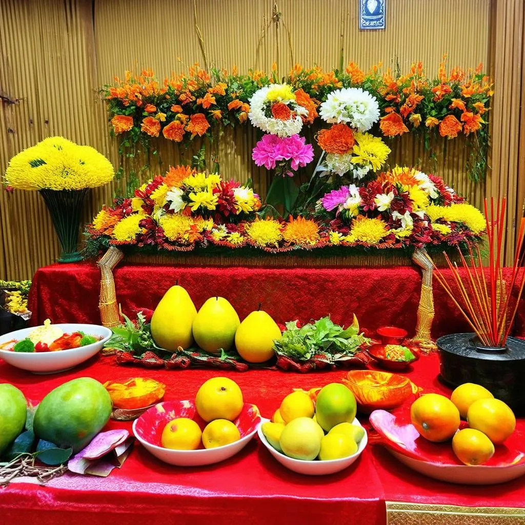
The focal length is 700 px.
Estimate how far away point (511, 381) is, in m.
1.299
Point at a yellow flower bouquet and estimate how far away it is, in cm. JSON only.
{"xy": [60, 182], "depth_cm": 178.7}
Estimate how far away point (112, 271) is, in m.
1.745
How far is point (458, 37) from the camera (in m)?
1.915
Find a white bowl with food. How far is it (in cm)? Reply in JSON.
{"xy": [315, 463], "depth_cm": 110.4}
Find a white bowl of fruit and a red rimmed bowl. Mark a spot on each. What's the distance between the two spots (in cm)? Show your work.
White bowl of fruit: at (199, 425), depth: about 122.5 cm
Red rimmed bowl: at (188, 410), depth: about 125.7 cm
Offset across the image: about 3.0 cm
Depth offset = 125.7 - 122.5 = 3.2 cm
Straight-line distance = sqrt(offset across the image^2 + depth offset^2) = sqrt(3.0^2 + 3.2^2) = 4.4 cm
